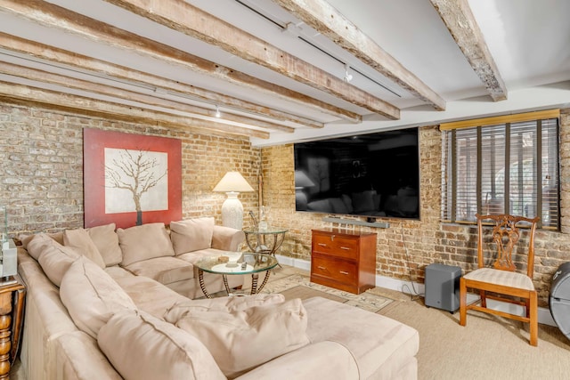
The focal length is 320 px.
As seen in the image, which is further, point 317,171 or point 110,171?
point 317,171

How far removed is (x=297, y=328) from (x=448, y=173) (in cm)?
312

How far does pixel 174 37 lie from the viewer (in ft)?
6.72

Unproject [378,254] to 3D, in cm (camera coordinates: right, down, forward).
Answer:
(127, 88, 427)

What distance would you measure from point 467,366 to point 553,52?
96.2 inches

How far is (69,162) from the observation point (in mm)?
3695

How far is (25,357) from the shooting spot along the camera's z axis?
2.17 meters

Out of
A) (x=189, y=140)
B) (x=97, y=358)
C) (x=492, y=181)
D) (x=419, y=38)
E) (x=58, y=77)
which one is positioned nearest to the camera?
(x=97, y=358)

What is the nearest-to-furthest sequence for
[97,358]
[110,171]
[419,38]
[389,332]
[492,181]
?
[97,358] < [389,332] < [419,38] < [492,181] < [110,171]

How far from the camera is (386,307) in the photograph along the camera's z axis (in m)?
3.50

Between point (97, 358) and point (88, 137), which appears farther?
point (88, 137)

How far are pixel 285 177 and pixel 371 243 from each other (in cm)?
196

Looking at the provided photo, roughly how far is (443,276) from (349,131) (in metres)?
2.17

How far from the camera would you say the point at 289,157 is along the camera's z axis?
213 inches

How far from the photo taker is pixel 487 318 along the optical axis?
3186mm

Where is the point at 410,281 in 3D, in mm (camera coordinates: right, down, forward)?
(1568, 1150, 3965)

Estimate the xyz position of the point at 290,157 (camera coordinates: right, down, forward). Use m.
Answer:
(0.10, -0.56, 5.38)

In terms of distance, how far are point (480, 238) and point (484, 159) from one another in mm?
846

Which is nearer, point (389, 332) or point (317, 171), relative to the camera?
point (389, 332)

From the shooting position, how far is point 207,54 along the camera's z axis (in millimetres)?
2316

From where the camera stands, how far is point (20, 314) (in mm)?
2053

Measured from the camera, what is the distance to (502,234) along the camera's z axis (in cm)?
326

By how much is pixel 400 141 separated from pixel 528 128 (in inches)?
49.4
